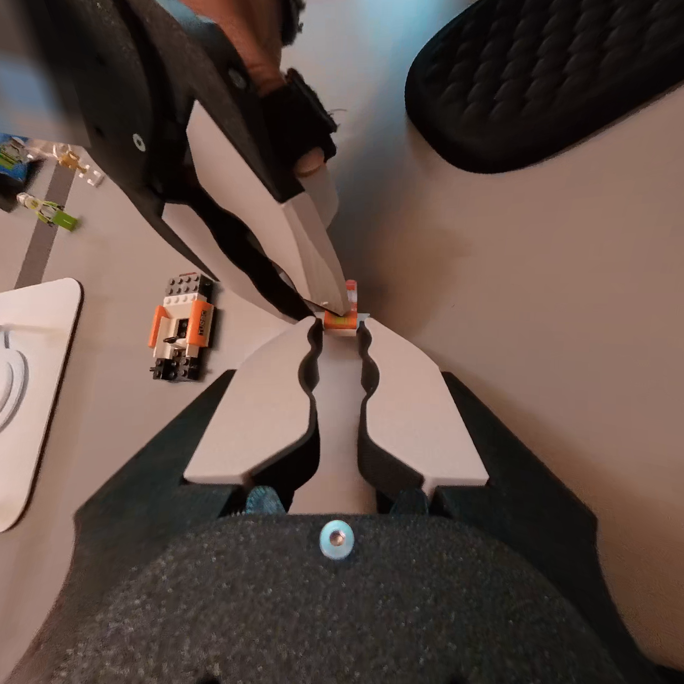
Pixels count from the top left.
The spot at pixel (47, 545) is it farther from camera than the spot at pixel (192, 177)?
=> Yes
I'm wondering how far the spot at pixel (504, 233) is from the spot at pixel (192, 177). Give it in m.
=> 0.169
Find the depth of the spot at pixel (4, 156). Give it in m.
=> 0.362
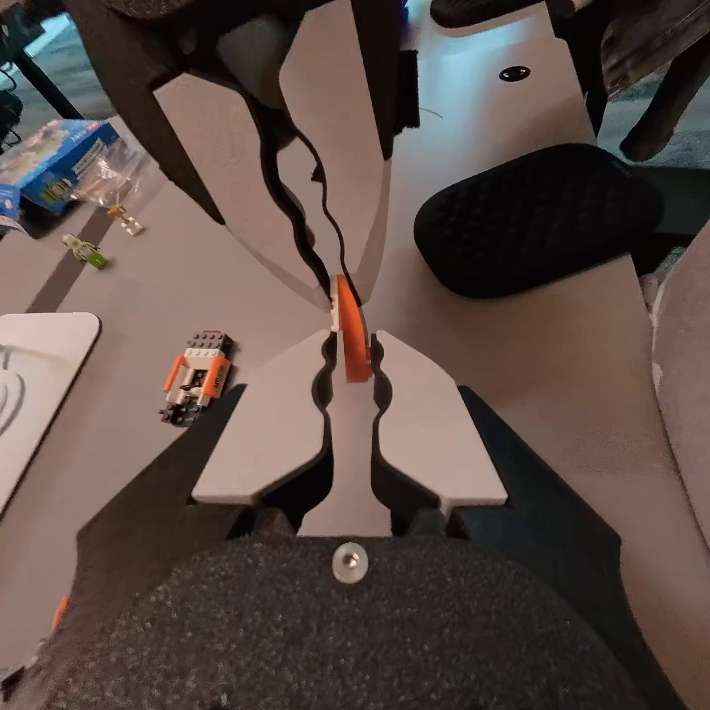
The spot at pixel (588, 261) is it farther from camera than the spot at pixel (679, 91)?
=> No
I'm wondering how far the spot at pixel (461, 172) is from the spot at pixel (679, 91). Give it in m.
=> 0.673
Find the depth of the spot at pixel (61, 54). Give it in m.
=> 3.325
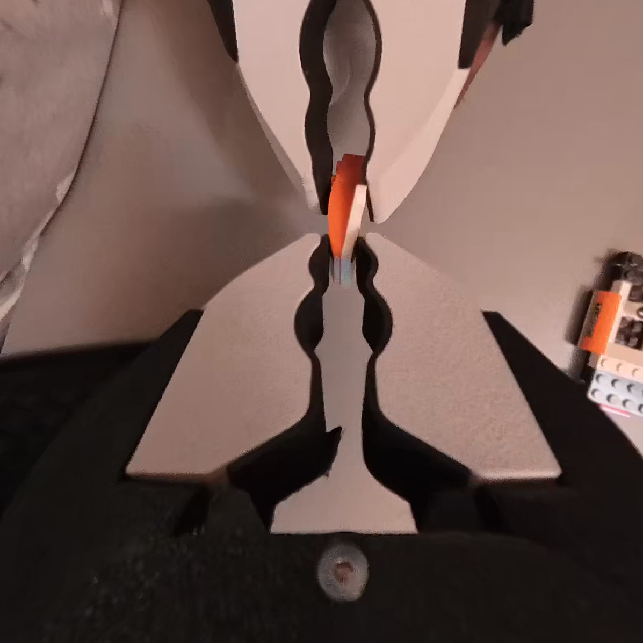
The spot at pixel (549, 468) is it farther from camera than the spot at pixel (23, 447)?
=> No
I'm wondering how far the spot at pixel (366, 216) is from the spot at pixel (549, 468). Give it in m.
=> 0.192
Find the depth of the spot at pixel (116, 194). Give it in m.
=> 0.260
